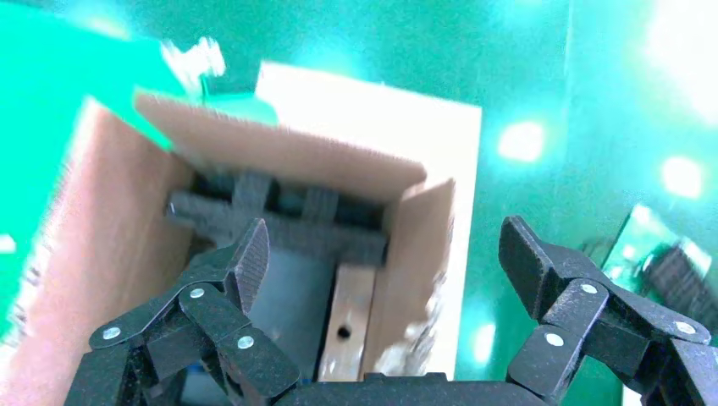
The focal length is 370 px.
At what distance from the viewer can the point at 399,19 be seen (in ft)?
1.52

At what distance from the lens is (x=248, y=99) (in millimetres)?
433

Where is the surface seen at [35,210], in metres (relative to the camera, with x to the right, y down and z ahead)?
(-0.352, 0.003, 0.395)

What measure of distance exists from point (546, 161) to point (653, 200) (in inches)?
6.63

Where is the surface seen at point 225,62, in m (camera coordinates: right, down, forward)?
(-0.160, -0.171, 0.433)

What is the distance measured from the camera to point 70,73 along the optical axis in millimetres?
408

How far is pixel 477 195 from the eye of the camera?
47.2 centimetres

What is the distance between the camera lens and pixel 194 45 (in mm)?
429

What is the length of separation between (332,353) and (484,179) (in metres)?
0.28

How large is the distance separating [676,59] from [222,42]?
2.015 ft

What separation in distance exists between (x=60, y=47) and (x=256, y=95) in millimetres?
218

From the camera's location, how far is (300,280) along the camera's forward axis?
43.9 cm

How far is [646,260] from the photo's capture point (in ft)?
1.62

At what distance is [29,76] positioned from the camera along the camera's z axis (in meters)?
0.40

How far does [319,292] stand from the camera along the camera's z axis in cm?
44.2

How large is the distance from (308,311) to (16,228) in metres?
0.33

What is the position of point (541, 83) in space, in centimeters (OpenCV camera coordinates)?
(23.9, -16.4, 48.7)

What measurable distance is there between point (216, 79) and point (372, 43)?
0.637 feet
